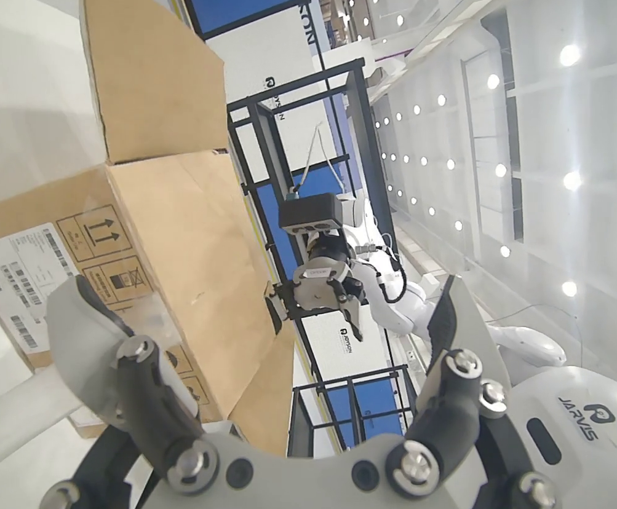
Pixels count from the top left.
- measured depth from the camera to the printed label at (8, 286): 8 inches
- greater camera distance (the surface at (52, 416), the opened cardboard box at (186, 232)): the opened cardboard box at (186, 232)
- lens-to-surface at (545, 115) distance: 157 inches
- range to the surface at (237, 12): 103 inches
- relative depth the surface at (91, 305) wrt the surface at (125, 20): -5 inches
